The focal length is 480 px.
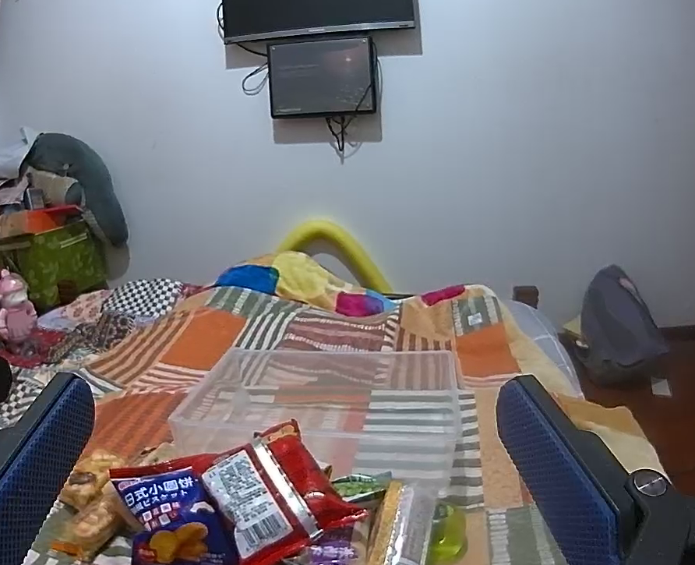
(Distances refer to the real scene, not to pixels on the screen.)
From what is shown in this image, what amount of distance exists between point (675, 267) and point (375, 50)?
153.3 centimetres

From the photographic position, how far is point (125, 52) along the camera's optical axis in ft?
5.611

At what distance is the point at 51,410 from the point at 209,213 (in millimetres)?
1888

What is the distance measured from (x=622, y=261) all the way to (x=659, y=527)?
6.578 ft

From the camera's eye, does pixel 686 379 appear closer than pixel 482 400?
No

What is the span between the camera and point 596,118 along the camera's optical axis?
5.230ft

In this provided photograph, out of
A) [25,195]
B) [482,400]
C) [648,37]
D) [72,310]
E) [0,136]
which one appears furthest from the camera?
[0,136]

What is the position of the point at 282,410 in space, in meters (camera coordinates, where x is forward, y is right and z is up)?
(0.550, -0.074, -0.151)

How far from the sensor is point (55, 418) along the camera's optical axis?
8.9 centimetres

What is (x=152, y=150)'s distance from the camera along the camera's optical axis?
182.9cm

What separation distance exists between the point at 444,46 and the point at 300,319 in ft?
4.039

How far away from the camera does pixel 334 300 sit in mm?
1099

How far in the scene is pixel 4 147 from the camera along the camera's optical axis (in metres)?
1.775

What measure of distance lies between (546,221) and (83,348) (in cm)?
162.0

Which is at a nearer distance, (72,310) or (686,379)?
(72,310)

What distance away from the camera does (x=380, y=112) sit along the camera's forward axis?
1.694 meters

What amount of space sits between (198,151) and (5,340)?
1.072m

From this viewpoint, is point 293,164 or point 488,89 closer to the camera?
point 488,89

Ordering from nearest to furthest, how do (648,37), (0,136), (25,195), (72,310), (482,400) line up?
1. (482,400)
2. (72,310)
3. (648,37)
4. (25,195)
5. (0,136)

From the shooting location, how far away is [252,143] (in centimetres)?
178.1

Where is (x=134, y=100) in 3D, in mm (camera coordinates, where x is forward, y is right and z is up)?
(1770, -879, 754)

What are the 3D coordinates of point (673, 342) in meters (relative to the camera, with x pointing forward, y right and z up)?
(1.785, 1.463, -0.290)

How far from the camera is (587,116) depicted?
159.8 cm
